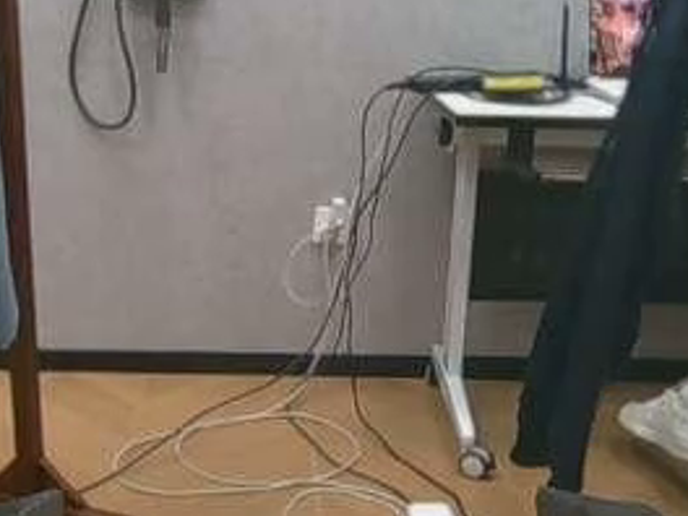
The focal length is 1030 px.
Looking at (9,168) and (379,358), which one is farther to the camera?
(379,358)

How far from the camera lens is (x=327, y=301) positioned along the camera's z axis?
252.7 centimetres

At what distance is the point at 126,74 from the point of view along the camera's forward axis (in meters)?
2.33

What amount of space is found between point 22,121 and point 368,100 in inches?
39.19

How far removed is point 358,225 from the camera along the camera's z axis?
8.095ft

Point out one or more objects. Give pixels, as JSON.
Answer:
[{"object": "garment", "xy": [605, 248]}]

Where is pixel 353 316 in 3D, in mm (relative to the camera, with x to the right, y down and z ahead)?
(17, 145, 2536)

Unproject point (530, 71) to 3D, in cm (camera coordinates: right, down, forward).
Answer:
(39.7, -40.2, 227.1)

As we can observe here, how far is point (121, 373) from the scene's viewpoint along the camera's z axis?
2530mm

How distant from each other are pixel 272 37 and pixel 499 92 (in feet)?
1.86

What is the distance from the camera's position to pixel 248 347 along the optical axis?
254.4cm

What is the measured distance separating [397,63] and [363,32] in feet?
0.35

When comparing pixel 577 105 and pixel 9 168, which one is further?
pixel 577 105

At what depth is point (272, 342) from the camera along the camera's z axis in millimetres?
2547

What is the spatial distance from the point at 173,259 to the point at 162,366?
28.0 centimetres

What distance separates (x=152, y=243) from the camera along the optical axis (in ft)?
8.03

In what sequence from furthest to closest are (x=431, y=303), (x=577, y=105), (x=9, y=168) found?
(x=431, y=303) > (x=577, y=105) > (x=9, y=168)

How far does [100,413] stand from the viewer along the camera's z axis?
2.31m
